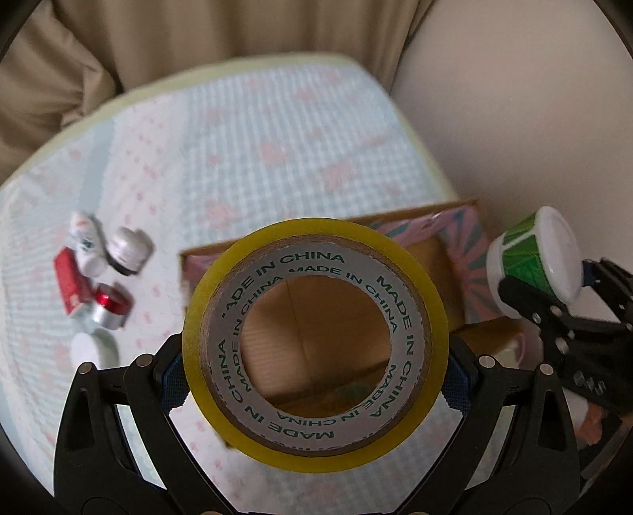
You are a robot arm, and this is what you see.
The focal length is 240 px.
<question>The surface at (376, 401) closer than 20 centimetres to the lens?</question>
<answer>Yes.</answer>
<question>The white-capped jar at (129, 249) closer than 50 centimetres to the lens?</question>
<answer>Yes.</answer>
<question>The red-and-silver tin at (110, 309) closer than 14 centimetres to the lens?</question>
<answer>No.</answer>
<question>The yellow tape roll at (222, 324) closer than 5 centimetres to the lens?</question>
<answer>No.</answer>
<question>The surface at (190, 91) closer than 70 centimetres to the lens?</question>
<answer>Yes.</answer>
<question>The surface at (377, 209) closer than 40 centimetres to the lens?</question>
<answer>Yes.</answer>
